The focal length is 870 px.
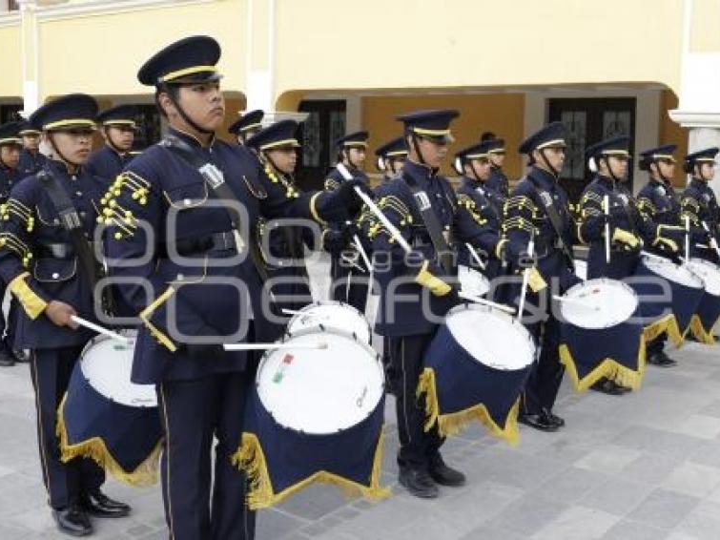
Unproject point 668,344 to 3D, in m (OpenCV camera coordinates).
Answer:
(2.89, 0.70, 8.14)

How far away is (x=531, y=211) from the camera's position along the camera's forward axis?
537 centimetres

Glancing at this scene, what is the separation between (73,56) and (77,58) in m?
0.14

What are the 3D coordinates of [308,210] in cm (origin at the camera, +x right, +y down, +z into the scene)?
(-20, -23, 333)

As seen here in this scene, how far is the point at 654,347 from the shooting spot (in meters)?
7.33

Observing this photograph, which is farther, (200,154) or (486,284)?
(486,284)

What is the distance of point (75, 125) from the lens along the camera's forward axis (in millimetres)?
3745

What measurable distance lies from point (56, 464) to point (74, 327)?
64cm

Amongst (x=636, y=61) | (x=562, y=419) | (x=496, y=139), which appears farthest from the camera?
(x=636, y=61)

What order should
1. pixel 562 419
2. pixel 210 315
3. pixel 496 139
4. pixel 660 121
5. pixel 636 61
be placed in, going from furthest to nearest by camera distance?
1. pixel 660 121
2. pixel 636 61
3. pixel 496 139
4. pixel 562 419
5. pixel 210 315

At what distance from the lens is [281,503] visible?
414 cm

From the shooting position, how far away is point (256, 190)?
3136 mm

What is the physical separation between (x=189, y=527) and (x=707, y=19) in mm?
8221

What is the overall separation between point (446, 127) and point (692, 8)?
6.14 meters

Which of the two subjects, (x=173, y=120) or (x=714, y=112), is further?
(x=714, y=112)

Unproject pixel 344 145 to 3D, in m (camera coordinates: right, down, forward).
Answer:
(-0.16, -1.27, 8.84)

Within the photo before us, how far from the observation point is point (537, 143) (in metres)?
5.51

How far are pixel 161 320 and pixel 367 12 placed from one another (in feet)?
31.8

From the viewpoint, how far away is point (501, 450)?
502 centimetres

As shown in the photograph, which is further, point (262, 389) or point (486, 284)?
point (486, 284)

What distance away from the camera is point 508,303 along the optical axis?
562 cm

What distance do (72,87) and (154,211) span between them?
47.4 feet

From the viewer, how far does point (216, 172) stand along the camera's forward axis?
2977mm
